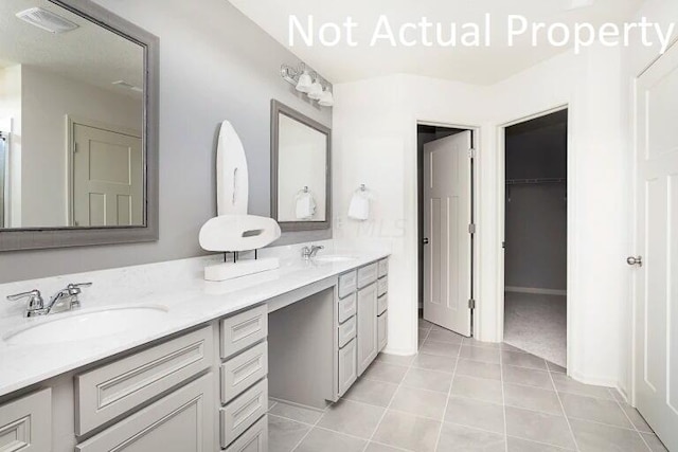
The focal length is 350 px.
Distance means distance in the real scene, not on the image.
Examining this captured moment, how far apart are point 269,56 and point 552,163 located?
445 cm

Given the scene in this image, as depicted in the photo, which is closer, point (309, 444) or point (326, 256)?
point (309, 444)

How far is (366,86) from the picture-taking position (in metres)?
3.08

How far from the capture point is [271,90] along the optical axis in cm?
235

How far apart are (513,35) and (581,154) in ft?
3.11

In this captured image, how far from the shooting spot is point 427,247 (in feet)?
12.6

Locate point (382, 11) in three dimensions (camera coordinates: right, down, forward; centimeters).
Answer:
(26, -129, 208)

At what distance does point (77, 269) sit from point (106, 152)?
1.51 feet

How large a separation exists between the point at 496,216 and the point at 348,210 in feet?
4.47

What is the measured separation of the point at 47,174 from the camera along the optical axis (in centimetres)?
119

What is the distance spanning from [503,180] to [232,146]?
8.13ft

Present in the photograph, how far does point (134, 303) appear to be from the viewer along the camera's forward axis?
4.30 feet

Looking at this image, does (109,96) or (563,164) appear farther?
(563,164)

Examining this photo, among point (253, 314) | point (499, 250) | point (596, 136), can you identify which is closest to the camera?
point (253, 314)

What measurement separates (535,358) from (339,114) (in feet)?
8.82

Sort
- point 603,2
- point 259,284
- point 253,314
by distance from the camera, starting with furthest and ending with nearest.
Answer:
point 603,2
point 259,284
point 253,314

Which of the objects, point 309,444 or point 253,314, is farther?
point 309,444

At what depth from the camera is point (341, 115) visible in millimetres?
3176

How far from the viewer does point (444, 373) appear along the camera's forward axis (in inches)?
102

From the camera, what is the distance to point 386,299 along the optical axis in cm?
295

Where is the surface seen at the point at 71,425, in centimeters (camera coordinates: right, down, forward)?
(-62, 46, 80)

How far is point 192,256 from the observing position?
1739mm

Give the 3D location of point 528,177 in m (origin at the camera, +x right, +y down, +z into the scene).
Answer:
(2.82, -0.73, 5.16)
